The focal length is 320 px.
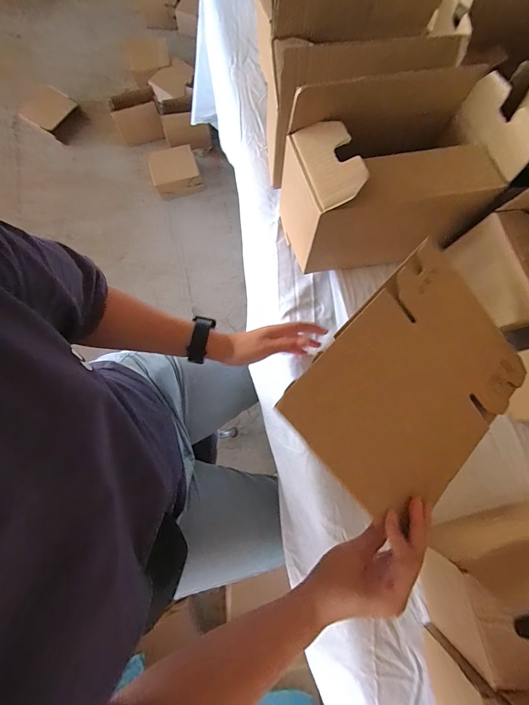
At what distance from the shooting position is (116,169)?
117.9 centimetres

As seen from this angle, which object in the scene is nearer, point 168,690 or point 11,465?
point 11,465

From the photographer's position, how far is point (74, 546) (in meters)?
0.235

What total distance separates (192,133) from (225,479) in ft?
4.039

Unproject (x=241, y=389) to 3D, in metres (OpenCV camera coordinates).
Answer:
(-0.046, 0.061, 0.620)

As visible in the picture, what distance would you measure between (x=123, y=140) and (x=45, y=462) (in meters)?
1.411

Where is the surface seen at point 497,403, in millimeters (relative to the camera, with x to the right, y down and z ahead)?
(268, 52, 380)

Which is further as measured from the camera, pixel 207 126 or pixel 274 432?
pixel 207 126

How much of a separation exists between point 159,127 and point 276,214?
0.973 metres

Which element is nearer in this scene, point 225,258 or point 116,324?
point 116,324

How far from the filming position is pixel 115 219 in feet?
3.850

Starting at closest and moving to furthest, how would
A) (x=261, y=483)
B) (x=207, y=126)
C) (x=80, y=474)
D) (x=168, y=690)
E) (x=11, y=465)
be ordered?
(x=11, y=465) → (x=80, y=474) → (x=168, y=690) → (x=261, y=483) → (x=207, y=126)

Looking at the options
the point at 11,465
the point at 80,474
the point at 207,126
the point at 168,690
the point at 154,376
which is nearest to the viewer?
the point at 11,465

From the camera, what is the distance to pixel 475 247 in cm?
39.8

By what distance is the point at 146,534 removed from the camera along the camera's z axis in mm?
370

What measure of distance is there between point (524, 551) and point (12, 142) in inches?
70.78

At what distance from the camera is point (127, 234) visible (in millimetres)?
1161

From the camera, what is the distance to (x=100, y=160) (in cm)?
118.0

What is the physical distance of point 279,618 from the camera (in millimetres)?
340

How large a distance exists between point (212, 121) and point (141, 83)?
0.509m

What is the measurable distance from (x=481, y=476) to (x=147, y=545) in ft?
1.487

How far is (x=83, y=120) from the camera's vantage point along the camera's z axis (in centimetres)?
115.6

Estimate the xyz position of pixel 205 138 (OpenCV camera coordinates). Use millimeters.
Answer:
(-238, -878, 1163)
